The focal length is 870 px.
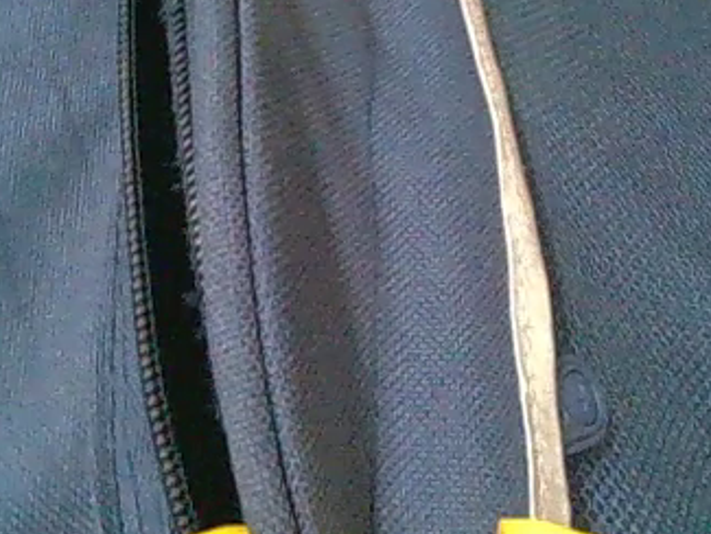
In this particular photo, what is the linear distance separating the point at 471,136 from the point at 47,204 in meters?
0.07

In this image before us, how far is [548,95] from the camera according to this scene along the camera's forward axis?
0.15 meters

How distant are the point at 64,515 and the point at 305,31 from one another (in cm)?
7.5

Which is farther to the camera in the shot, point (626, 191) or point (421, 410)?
point (626, 191)

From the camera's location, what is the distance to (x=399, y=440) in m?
0.11

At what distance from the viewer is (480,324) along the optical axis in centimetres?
11.9

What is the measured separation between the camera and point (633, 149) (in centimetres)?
15.7

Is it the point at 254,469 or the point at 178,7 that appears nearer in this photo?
the point at 254,469

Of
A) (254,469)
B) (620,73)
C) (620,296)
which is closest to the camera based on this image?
(254,469)

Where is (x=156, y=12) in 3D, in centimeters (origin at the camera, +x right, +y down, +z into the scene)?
(-3.0, -3.8, 12.9)

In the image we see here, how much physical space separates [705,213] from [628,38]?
40 millimetres

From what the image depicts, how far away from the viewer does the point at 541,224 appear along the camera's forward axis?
0.451 feet

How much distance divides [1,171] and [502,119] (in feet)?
0.27

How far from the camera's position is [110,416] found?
0.11 metres

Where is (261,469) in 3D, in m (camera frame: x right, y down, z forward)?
(-0.009, 0.020, 0.087)

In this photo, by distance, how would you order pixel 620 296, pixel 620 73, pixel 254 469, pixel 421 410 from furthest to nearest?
1. pixel 620 73
2. pixel 620 296
3. pixel 421 410
4. pixel 254 469

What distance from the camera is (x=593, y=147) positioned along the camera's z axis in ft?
0.50

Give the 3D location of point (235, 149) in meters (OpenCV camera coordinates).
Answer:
(-0.015, -0.014, 0.106)

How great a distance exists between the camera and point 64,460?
116 mm

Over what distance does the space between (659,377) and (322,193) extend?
2.40 inches

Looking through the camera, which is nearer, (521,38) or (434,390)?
(434,390)

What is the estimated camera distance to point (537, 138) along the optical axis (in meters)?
0.15
